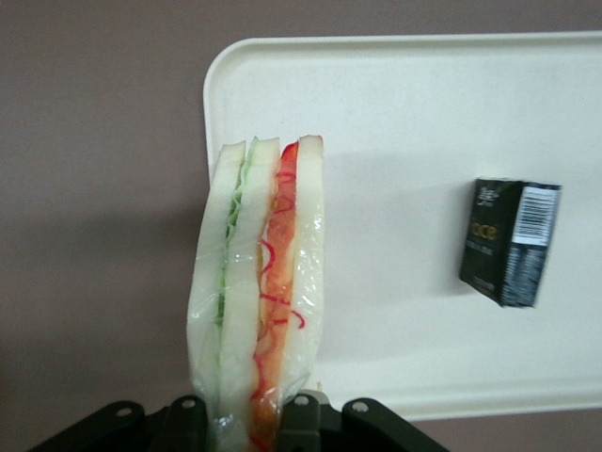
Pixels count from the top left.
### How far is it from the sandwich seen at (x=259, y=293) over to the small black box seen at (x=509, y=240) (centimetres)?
17.1 cm

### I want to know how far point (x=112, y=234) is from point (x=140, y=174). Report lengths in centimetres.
4.7 cm

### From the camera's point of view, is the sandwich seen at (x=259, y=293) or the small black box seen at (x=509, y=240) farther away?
The small black box

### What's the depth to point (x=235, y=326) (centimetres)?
12.0 cm

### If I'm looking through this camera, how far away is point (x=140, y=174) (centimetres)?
24.9 cm

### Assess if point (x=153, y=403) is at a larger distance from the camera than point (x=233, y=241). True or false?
True

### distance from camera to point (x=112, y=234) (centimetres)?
25.4 cm

